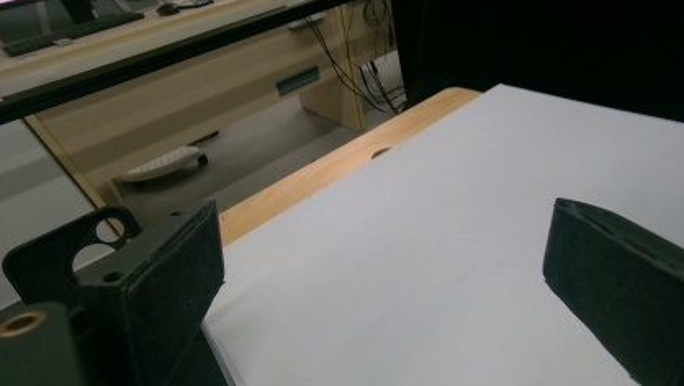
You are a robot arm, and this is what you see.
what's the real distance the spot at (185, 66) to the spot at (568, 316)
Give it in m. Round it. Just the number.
1.33
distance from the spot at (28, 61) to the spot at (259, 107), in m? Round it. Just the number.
0.73
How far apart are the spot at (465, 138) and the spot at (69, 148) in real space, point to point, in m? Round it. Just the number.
1.25
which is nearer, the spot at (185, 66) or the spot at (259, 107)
spot at (185, 66)
